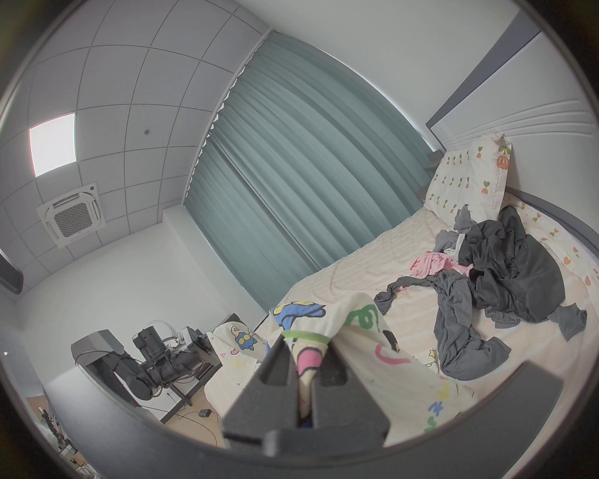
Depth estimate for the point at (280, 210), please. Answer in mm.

~1920 mm.

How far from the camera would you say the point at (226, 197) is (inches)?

~89.1 in.

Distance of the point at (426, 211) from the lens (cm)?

~89.0 cm.

